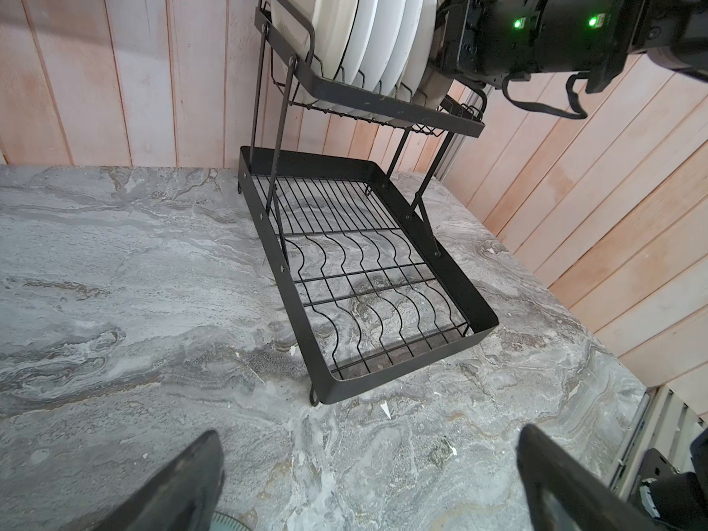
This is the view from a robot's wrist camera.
[request] How much left-right adjustment before the fingers are lined up with the dish rack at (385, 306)? Roughly is fine. Tell me briefly.
[reply] My estimate is 30 mm to the right.
[request] How much left-right adjustment before the fingers are lined up with the plate at (411, 25)? Roughly is fine. Tell me briefly.
[reply] From here, 44 mm to the right.
[request] Please tell me how far I should go up or down in the gripper frame to center on the plate at (411, 25). Roughly is fine. Tell me briefly.
[reply] Jog 157 mm up.
[request] Looking down the gripper's axis, how far ahead of the tips is the dish rack? Roughly is fine. Tell me briefly.
[reply] The dish rack is 337 mm ahead.
[request] If the hand keeps moving straight where it points, how far until the fingertips are level with the plate at (411, 25)? Roughly is fine. Tell me briefly.
[reply] 281 mm ahead.
